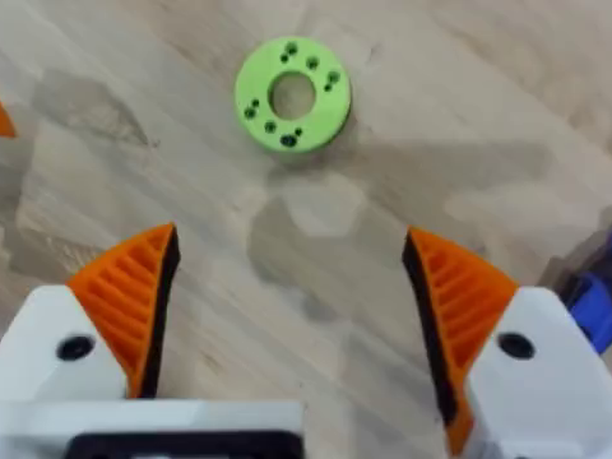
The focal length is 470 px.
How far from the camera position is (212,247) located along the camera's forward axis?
1.314 ft

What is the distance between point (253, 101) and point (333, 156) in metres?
0.078

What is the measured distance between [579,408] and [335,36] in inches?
12.84

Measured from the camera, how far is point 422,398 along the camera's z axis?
417mm

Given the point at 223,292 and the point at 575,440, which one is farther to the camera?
the point at 223,292

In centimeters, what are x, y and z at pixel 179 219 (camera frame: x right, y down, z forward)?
(-10.9, -0.8, 39.7)

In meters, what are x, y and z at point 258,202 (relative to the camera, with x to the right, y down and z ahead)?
(-0.040, -0.023, 0.391)

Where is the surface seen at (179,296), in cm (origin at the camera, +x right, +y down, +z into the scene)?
(-11.3, 5.9, 41.0)

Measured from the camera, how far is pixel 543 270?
0.391 m

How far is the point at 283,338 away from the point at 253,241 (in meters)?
0.091

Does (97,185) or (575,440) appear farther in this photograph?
(97,185)

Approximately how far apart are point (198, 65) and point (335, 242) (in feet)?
0.605

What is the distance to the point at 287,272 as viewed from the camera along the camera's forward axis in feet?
1.315

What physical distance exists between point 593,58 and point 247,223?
0.297 m

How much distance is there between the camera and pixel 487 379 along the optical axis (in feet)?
0.361

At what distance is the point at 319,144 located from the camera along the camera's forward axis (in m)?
0.368

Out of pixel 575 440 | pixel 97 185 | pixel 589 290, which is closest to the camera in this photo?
pixel 575 440

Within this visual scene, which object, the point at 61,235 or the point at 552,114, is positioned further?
the point at 61,235

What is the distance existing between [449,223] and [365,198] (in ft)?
0.234

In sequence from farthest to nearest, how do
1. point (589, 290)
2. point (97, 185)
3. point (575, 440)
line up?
point (97, 185) > point (589, 290) > point (575, 440)

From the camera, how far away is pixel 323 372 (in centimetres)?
41.7

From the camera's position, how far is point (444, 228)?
388 millimetres

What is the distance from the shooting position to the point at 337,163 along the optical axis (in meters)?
0.382
